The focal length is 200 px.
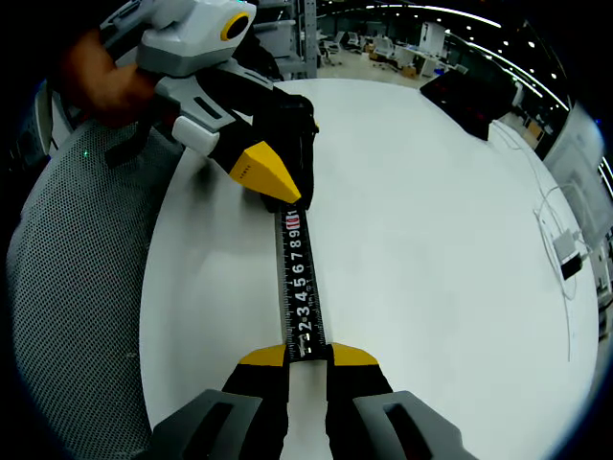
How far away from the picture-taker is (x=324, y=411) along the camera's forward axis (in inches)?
4.04

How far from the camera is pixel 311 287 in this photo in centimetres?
12.0

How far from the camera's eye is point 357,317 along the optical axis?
0.436ft

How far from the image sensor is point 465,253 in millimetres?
149

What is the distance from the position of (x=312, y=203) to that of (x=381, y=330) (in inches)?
4.79

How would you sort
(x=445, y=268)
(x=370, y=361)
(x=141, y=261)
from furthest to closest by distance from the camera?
(x=141, y=261) → (x=445, y=268) → (x=370, y=361)

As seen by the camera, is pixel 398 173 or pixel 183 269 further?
pixel 398 173

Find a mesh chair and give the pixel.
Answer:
[78,277]

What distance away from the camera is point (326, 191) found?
0.19 m

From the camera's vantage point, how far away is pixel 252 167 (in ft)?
0.41

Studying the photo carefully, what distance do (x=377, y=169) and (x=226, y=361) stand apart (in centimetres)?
23.0

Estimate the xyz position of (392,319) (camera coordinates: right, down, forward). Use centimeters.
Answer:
(6.0, 5.5, 13.0)

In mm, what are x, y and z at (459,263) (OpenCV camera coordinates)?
(136, 18, 146)

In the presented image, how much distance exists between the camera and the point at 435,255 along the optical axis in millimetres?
150

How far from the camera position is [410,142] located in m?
0.23

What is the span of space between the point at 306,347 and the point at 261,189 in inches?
4.23

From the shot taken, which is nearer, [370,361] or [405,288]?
[370,361]

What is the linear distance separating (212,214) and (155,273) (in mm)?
82
